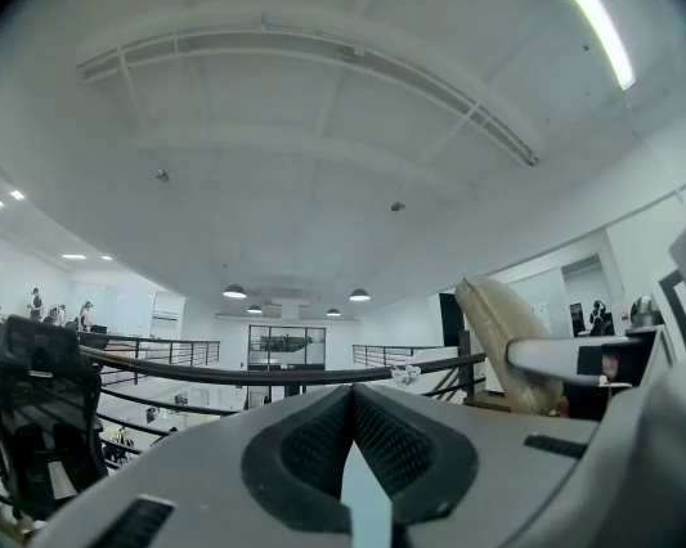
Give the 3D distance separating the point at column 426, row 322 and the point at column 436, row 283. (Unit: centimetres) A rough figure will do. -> 158 centimetres
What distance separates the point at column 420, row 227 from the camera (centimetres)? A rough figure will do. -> 382 centimetres
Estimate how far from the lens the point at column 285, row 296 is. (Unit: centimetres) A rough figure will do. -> 668 centimetres
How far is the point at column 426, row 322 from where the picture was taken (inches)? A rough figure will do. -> 185 inches
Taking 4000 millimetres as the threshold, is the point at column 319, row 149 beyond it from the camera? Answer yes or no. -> no
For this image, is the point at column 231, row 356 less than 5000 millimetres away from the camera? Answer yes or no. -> no
